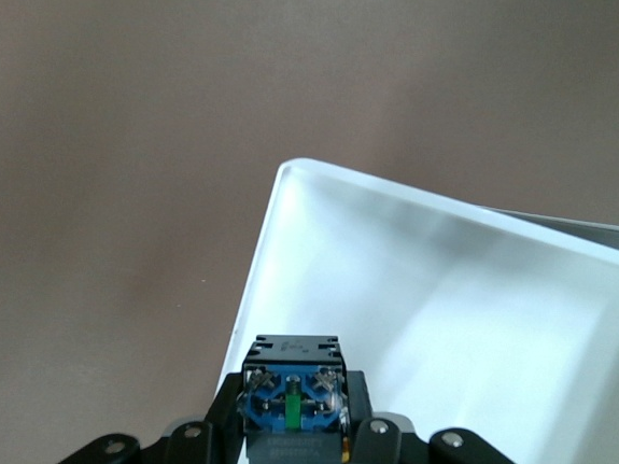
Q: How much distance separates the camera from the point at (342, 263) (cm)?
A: Around 27.9 centimeters.
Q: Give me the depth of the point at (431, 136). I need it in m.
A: Looks like 0.403 meters.
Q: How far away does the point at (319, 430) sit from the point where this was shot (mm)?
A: Estimated at 138 millimeters.
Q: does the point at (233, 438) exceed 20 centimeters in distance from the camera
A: No
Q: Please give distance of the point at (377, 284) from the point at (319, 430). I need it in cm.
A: About 14.7 centimeters, straight-line.
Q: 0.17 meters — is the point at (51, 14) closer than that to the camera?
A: No
